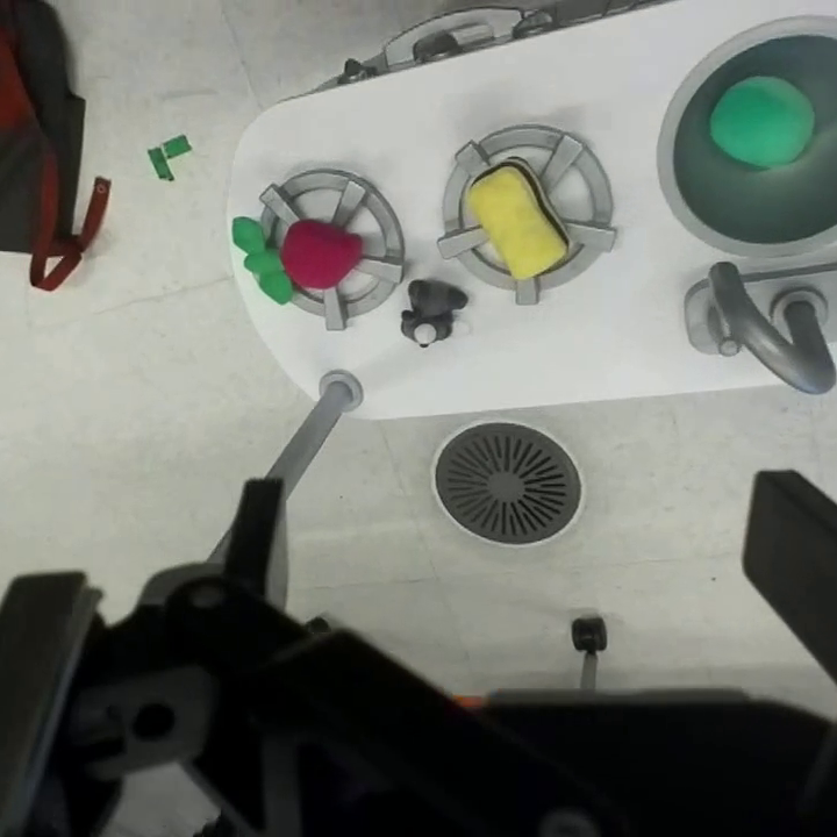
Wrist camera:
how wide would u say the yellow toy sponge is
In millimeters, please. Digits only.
48
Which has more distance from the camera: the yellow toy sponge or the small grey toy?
small grey toy
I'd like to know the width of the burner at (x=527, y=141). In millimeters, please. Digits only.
134
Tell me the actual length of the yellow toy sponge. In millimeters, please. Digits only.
86
